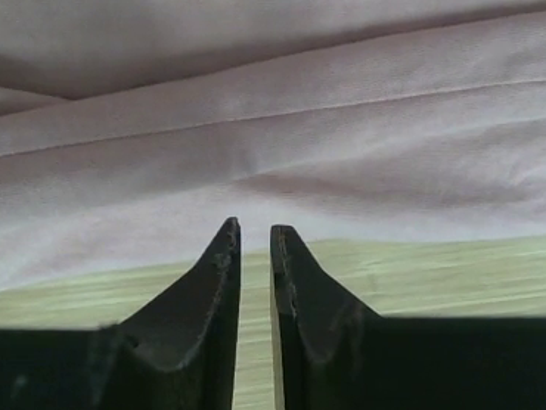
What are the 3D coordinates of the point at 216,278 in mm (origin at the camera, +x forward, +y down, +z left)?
(104, 13, 10)

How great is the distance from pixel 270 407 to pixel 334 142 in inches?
8.38

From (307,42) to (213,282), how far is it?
83mm

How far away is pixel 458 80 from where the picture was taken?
0.539ft

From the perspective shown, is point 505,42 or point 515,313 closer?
point 505,42

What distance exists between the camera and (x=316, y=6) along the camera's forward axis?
0.149m

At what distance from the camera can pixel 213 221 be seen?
19.2cm

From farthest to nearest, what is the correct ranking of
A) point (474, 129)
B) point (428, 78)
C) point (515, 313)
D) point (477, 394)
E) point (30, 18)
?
point (515, 313) → point (474, 129) → point (428, 78) → point (30, 18) → point (477, 394)

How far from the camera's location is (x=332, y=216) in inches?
7.52

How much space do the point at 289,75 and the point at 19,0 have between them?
0.071m

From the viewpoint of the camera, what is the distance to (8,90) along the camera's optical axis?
14.7 centimetres

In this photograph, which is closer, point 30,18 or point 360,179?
point 30,18

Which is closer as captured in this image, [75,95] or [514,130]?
[75,95]

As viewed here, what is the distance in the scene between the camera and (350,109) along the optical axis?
164 mm

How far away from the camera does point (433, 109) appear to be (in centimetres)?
16.7

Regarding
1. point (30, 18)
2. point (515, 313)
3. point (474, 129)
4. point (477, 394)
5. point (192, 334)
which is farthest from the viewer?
point (515, 313)

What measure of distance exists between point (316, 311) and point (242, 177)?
0.082 m

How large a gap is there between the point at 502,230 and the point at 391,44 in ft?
0.271

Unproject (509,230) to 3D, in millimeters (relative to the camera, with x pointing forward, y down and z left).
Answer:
(202, 9, -82)

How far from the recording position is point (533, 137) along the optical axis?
0.185 meters

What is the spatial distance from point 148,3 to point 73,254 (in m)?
0.096

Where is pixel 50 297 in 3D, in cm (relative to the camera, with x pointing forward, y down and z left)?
(23.0, 3.6, 8.7)

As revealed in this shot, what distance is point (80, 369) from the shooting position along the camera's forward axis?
3.3cm
